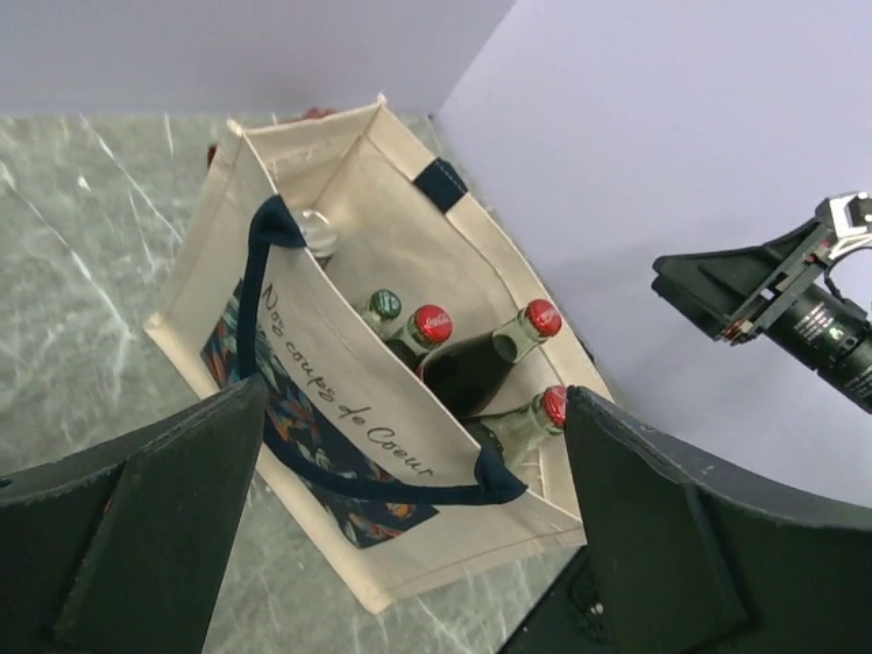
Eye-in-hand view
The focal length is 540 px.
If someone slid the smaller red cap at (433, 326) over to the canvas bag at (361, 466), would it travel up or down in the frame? Down
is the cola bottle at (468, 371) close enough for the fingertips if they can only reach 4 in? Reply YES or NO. NO
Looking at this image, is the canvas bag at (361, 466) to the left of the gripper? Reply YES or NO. YES
